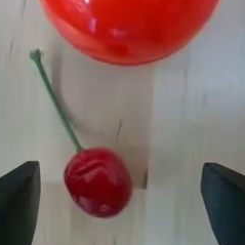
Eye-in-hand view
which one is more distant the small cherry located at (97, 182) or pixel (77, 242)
pixel (77, 242)
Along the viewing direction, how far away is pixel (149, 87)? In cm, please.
12.5 cm
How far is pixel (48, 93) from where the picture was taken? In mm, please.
125 mm
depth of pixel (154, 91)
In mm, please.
125 mm
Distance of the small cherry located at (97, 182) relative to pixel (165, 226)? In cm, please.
3.7 cm
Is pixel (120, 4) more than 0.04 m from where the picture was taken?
yes
